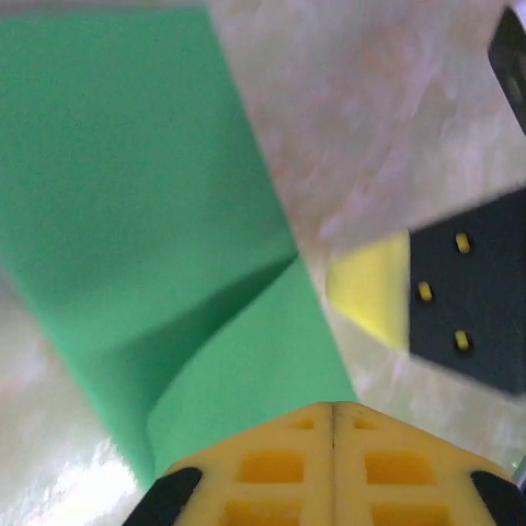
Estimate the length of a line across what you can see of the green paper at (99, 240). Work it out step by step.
Actual size ≈ 9.4 cm
Opposite edges: (9, 275), (267, 176)
Apparent size = √((267 − 9)² + (275 − 176)²) = 276 px
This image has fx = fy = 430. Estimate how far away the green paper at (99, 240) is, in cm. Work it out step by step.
Depth = focal length × actual size ÷ apparent size = 430 × 9.4 ÷ 276 = 14.6 cm
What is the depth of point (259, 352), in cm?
17.7
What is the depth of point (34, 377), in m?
0.13
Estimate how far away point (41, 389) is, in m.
0.13
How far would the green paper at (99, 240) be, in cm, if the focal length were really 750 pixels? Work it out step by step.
Depth = focal length × actual size ÷ apparent size = 750 × 9.4 ÷ 276 = 25.5 cm
